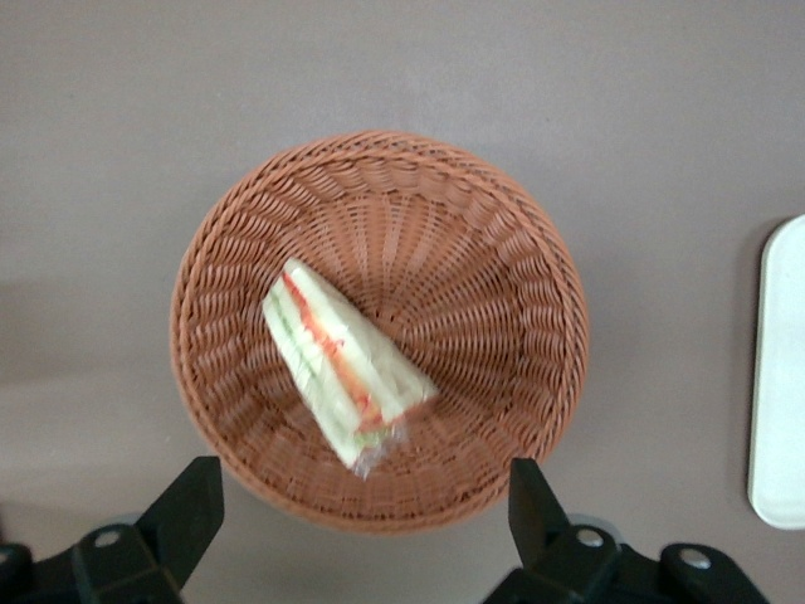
Question: Euclidean distance to the gripper's fingertips: which is smaller, that of the sandwich or that of the round reddish-brown basket at 503,315? Name the object.
Options: the round reddish-brown basket | the sandwich
Answer: the sandwich

Question: In comparison with the sandwich, is the cream tray at 782,378 positioned left or right in the photo?
Options: left | right
Answer: right

